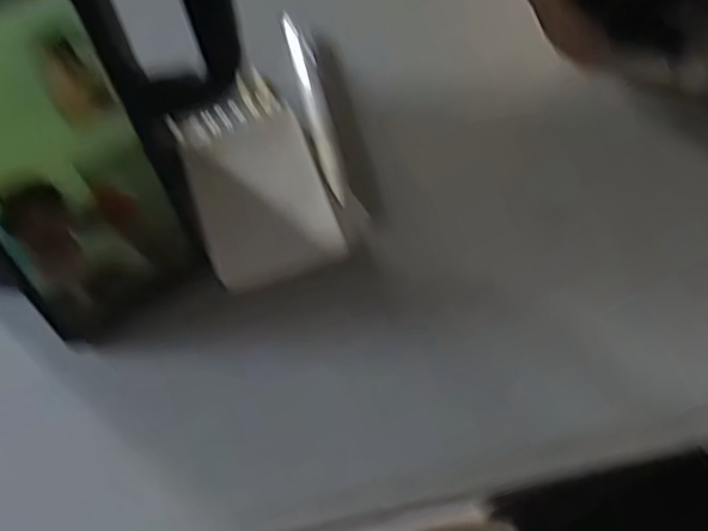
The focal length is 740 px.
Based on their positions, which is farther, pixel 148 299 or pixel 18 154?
pixel 148 299

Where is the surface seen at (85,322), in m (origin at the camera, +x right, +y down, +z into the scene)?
(-0.127, 0.027, 0.349)

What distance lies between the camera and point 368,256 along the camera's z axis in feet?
1.269

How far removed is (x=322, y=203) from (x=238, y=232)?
4.8 cm

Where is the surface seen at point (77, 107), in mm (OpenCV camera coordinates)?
(-110, -63, 293)

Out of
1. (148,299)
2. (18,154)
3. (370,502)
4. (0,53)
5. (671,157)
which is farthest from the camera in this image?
(671,157)

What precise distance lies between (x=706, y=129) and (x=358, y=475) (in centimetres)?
27.0

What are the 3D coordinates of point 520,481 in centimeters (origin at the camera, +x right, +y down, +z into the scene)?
(7.3, 9.5, 32.6)

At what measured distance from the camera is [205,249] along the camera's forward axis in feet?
1.240

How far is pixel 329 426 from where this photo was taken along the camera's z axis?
34.1 cm

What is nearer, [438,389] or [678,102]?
[438,389]

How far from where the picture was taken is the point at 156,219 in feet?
1.137

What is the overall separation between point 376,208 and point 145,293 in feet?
0.423

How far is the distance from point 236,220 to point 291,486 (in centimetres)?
14.0

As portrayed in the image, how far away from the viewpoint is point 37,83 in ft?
0.914

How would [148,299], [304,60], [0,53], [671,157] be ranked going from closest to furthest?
[0,53]
[148,299]
[671,157]
[304,60]

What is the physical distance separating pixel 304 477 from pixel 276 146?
18.4 cm

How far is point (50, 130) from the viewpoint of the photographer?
0.957 ft

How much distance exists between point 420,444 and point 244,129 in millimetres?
205

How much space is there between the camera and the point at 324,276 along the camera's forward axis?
0.377 meters

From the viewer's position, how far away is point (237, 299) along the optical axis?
36.8cm

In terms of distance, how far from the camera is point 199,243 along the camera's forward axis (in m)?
0.379

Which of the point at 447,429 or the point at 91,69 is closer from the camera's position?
the point at 91,69
